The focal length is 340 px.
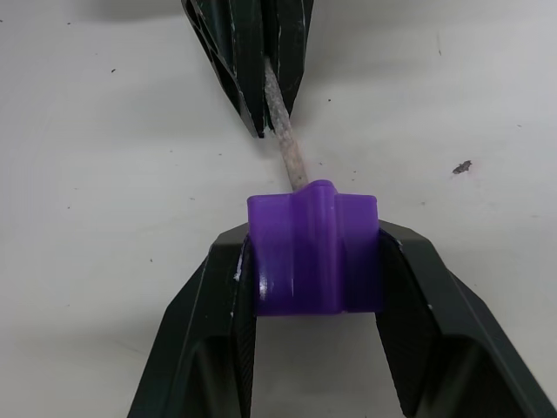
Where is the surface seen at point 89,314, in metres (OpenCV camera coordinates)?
(-0.054, 0.031, 0.096)

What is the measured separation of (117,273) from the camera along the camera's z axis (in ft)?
0.325

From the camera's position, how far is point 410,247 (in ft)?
0.234

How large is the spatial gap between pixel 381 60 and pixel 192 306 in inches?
4.04

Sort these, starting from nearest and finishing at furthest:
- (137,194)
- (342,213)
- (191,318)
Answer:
(191,318)
(342,213)
(137,194)

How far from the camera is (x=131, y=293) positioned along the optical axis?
9.7cm

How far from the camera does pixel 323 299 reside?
0.244 feet

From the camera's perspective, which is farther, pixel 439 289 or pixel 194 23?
pixel 194 23

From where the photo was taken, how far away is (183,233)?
10.2 centimetres

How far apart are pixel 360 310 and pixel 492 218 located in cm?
5.7

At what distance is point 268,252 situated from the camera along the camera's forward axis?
7.9 cm

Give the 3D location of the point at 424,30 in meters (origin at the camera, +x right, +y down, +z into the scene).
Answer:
(0.053, -0.064, 0.122)

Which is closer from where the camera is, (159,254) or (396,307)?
(396,307)

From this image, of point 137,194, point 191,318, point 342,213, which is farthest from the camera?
point 137,194

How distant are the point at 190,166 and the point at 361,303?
0.216ft

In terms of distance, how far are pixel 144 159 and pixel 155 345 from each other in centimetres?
6.7

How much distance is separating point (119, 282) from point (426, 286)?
82 millimetres

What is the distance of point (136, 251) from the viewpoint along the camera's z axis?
101 millimetres

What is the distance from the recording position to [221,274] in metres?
0.068

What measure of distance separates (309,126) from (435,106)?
44 millimetres

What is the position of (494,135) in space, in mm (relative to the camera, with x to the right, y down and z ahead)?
(72, -23, 112)

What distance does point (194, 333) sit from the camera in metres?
0.059

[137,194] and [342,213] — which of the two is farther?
[137,194]
